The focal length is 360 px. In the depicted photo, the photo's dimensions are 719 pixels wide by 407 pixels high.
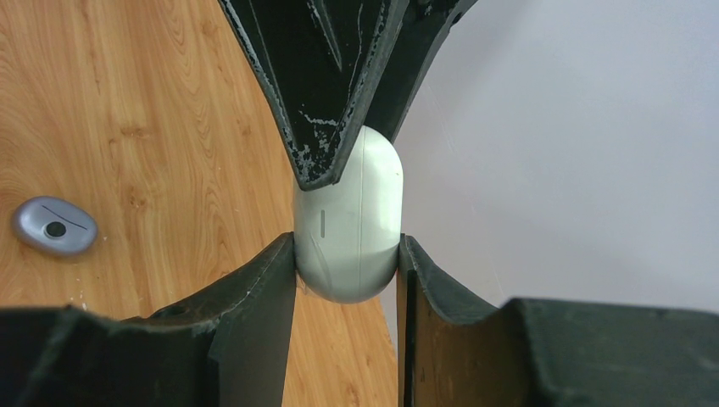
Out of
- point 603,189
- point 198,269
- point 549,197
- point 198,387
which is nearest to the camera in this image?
point 198,387

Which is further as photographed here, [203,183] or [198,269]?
[203,183]

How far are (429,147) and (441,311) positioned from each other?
0.63 m

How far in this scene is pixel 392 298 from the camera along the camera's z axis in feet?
2.34

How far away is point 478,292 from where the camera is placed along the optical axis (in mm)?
624

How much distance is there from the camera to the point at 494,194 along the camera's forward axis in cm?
61.3

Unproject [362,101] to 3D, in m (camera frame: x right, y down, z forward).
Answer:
(0.002, -0.028, 0.103)

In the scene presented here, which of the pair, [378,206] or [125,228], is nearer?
[378,206]

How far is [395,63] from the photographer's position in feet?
0.47

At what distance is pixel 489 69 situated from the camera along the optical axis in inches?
24.45

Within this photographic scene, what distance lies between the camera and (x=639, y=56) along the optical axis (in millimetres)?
507

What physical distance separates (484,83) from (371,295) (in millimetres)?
590

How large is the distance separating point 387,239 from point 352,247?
1.2 centimetres

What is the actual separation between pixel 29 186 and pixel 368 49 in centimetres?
39.3

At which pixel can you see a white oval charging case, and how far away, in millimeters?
[348, 229], 124 millimeters

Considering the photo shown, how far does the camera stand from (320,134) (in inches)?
4.21

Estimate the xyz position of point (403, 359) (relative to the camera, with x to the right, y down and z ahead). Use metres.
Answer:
(0.014, 0.046, 0.105)

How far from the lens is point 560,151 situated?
22.06 inches
